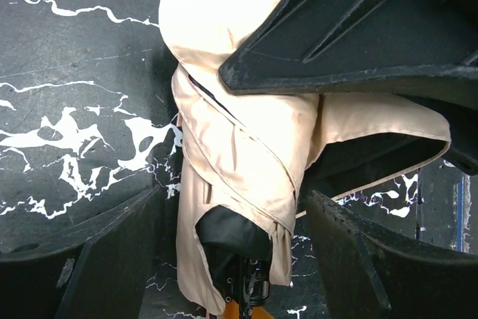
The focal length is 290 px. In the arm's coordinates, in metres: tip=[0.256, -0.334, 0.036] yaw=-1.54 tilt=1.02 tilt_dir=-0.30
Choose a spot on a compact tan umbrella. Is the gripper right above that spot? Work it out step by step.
Compact tan umbrella: pixel (258, 136)
Going straight down, the gripper lands at: (231, 196)
Offset right in the picture ≈ -0.005 m (as if seen from straight overhead; perspective puts the point's pixel right of the landing spot)
Offset up in the picture ≈ 0.026 m
Picture right, in the arm's axes = (cos(yaw), sin(yaw)) = (cos(-1.54), sin(-1.54)) = (0.031, -1.000)
Picture up, in the arm's axes = (-sin(yaw), cos(yaw)) = (1.000, 0.031)
Move = offset right * picture right + offset up * picture up = -0.005 * (0.031, -1.000) + 0.026 * (1.000, 0.031) = (0.026, 0.006) m
Goal = tip + move = (0.256, -0.334) + (0.026, 0.006) = (0.282, -0.328) m
Length of the move = sqrt(0.026^2 + 0.006^2) = 0.027 m
Lined up (within 0.02 m)? 0.027 >= 0.02, so no
